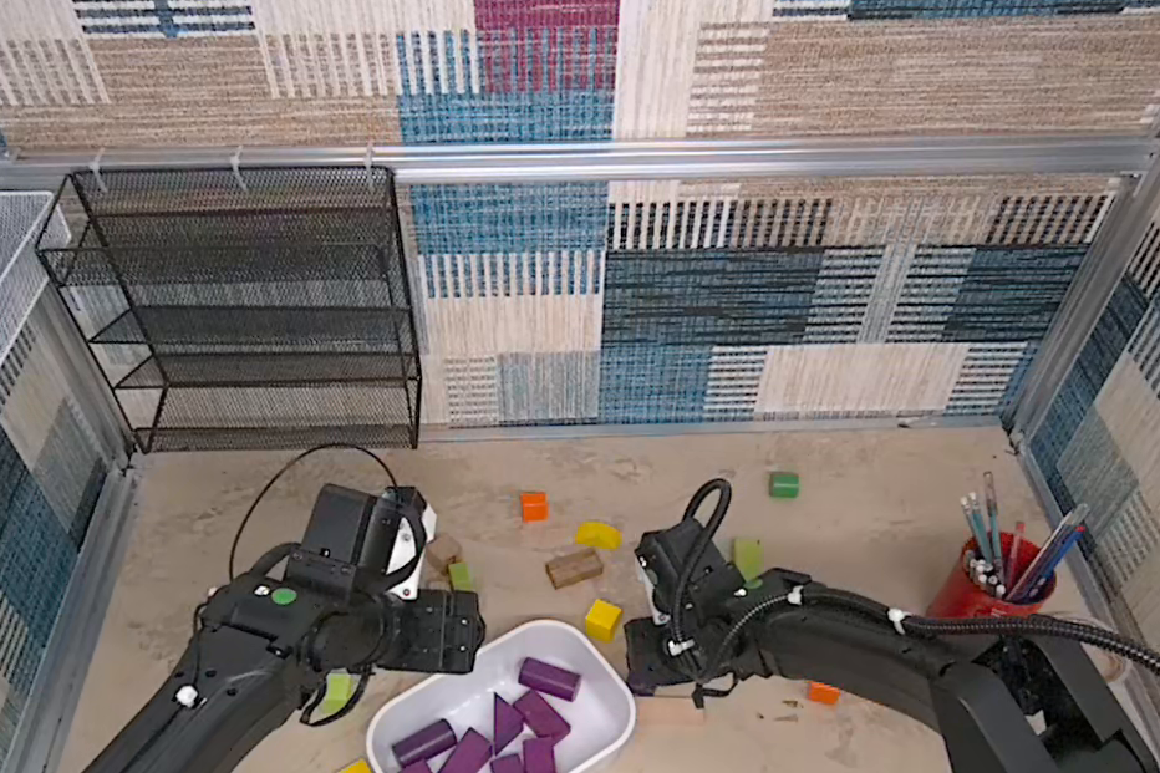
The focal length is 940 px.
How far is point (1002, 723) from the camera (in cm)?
51.7
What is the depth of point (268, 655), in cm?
55.7
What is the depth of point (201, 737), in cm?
51.2
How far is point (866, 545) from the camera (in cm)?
112.1
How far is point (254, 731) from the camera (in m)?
0.546
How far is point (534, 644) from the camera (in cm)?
95.9
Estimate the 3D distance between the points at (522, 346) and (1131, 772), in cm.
81.7
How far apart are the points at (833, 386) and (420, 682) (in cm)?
67.9
